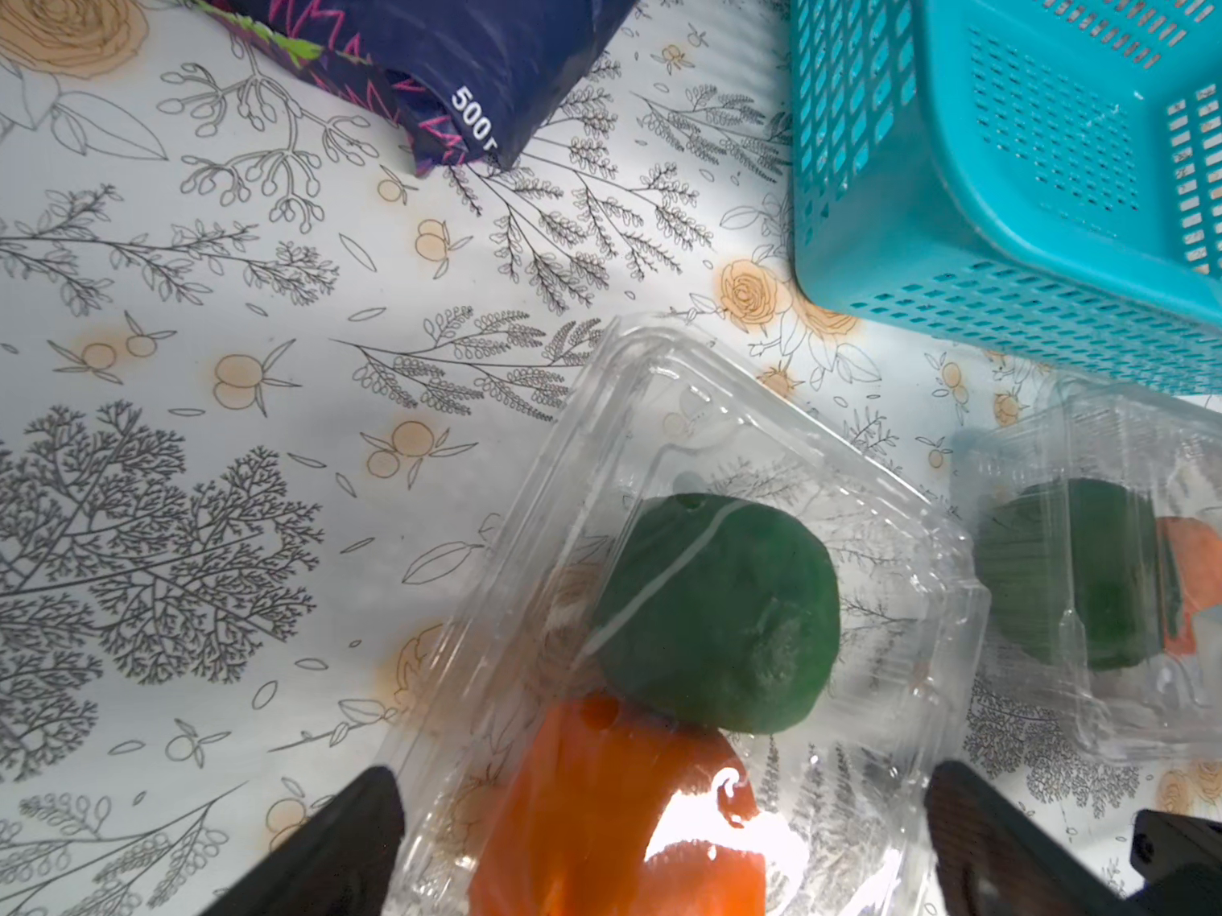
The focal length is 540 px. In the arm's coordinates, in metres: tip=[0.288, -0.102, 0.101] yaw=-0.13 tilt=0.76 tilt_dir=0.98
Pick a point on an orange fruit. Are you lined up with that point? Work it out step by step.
Orange fruit: pixel (613, 880)
Where the gripper would land if it went straight down: (551, 701)
Error right in the image ~ 0.000 m
Error up in the image ~ -0.023 m
Image right, in the arm's axes = (cos(yaw), sin(yaw)) = (cos(-0.13), sin(-0.13)) = (0.992, -0.130)
Image up, in the arm's axes = (-sin(yaw), cos(yaw)) = (0.130, 0.992)
Move = error right * image right + error up * image up = 0.000 * (0.992, -0.130) + (-0.023) * (0.130, 0.992) = (-0.003, -0.023) m
Target = tip + move = (0.288, -0.102) + (-0.003, -0.023) = (0.285, -0.125) m
Length of the move = sqrt((-0.003)**2 + (-0.023)**2) = 0.023 m
Lined up (within 0.02 m)? 0.023 >= 0.02, so no
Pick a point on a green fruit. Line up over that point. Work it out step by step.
Green fruit: pixel (1112, 538)
Where the gripper would land if it went straight down: (551, 701)
Error right in the image ~ 0.207 m
Error up in the image ~ 0.051 m
Image right, in the arm's axes = (cos(yaw), sin(yaw)) = (cos(-0.13), sin(-0.13)) = (0.992, -0.130)
Image up, in the arm's axes = (-sin(yaw), cos(yaw)) = (0.130, 0.992)
Move = error right * image right + error up * image up = 0.207 * (0.992, -0.130) + 0.051 * (0.130, 0.992) = (0.212, 0.024) m
Target = tip + move = (0.288, -0.102) + (0.212, 0.024) = (0.500, -0.078) m
Length of the move = sqrt(0.212**2 + 0.024**2) = 0.213 m
Already lined up (within 0.02 m)? 0.213 >= 0.02, so no
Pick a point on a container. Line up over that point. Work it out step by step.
Container: pixel (673, 424)
Where the gripper would land if it went straight down: (551, 701)
Error right in the image ~ 0.042 m
Error up in the image ~ 0.089 m
Image right, in the arm's axes = (cos(yaw), sin(yaw)) = (cos(-0.13), sin(-0.13)) = (0.992, -0.130)
Image up, in the arm's axes = (-sin(yaw), cos(yaw)) = (0.130, 0.992)
Move = error right * image right + error up * image up = 0.042 * (0.992, -0.130) + 0.089 * (0.130, 0.992) = (0.053, 0.083) m
Target = tip + move = (0.288, -0.102) + (0.053, 0.083) = (0.341, -0.019) m
Length of the move = sqrt(0.053**2 + 0.083**2) = 0.098 m
Already lined up (within 0.02 m)? 0.098 >= 0.02, so no
